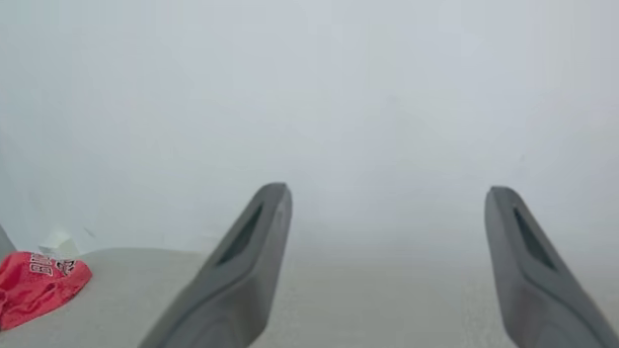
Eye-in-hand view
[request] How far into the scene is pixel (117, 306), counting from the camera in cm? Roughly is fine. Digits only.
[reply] 61
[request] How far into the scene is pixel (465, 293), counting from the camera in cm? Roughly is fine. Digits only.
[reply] 46
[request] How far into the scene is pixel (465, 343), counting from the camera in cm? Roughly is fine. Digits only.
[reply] 40
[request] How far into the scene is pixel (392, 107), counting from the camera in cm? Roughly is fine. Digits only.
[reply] 68
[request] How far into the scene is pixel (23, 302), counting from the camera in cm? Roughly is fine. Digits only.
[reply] 66
